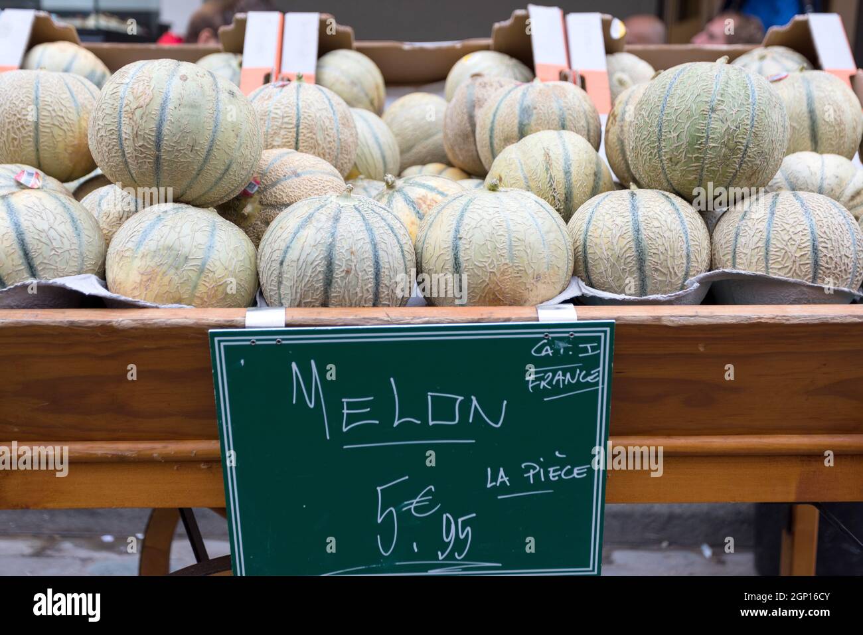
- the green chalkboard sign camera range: 841 millimeters
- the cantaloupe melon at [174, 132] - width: 144 millimeters
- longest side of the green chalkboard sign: 282 millimeters
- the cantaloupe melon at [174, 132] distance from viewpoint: 937 millimeters
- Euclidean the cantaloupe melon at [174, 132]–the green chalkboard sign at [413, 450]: 335 millimeters
